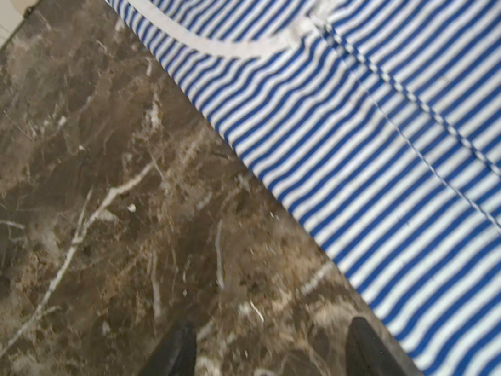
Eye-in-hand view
> Relative to the hand, does the striped cloth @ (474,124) fall on the left or right? Tell me briefly.
Right, I think.
> i need the depth for the striped cloth
[cm] Tell me briefly.
Close to 17.7 cm.
> Say whether I should move up or down, in my camera's view, to point at the striped cloth. Answer in a sentence.
That's a move up.
